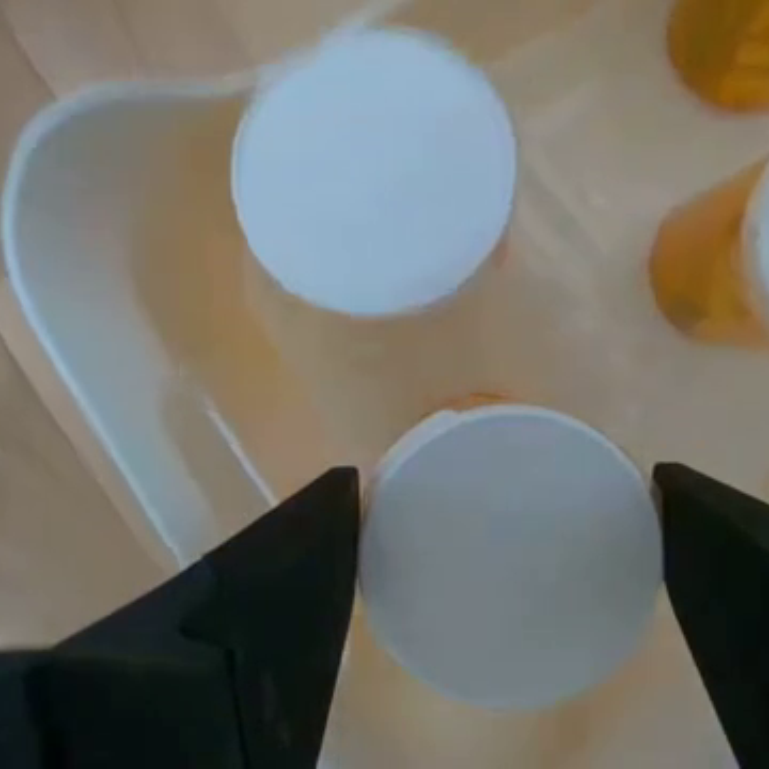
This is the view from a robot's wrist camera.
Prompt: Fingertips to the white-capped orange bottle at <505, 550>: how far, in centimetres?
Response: 1.4cm

